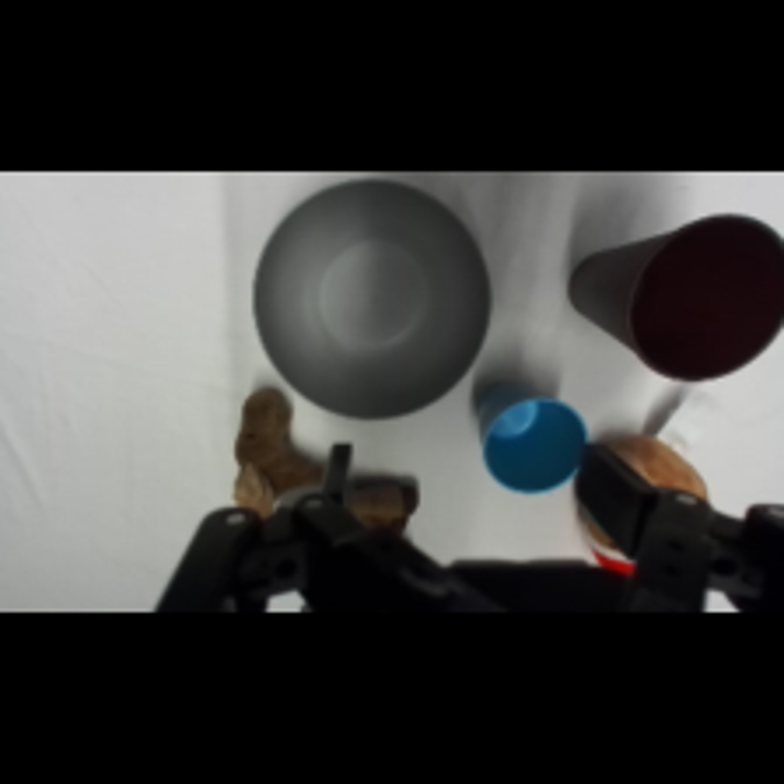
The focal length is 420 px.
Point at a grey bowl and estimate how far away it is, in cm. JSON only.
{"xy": [372, 299], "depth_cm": 36.4}
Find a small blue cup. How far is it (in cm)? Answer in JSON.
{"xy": [533, 442], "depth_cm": 37.9}
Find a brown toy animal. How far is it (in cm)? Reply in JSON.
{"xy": [281, 460], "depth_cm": 37.6}
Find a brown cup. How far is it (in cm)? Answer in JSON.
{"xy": [691, 299], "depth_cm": 30.2}
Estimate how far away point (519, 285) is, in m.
0.361
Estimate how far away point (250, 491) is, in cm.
36.1
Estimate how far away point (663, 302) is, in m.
0.327
